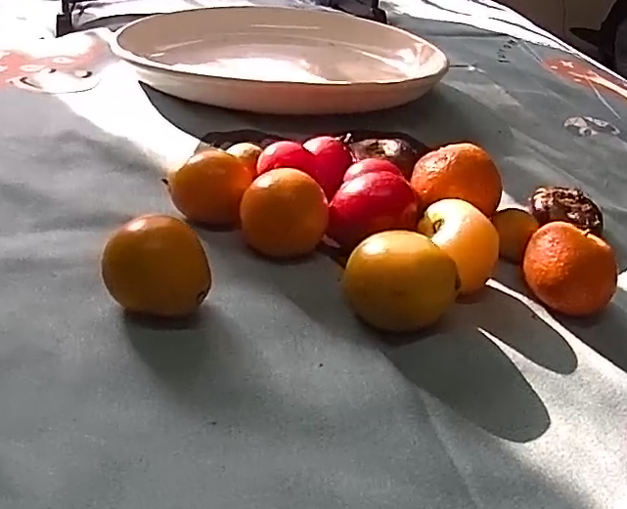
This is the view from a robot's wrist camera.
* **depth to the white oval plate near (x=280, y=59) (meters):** 0.49
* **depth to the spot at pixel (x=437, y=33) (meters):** 0.66
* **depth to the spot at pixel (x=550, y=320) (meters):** 0.25
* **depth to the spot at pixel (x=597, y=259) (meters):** 0.24
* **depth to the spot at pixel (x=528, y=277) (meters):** 0.26
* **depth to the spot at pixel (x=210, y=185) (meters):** 0.26
